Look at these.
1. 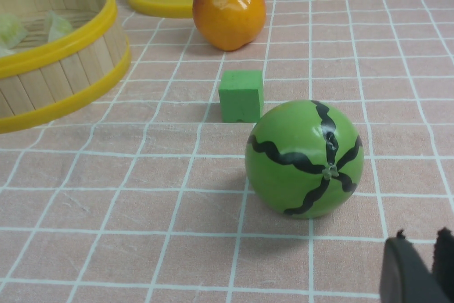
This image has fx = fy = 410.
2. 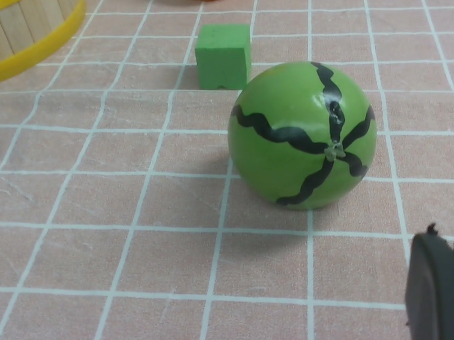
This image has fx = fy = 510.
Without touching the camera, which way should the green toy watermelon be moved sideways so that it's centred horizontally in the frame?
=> left
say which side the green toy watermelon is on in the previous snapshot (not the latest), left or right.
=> right
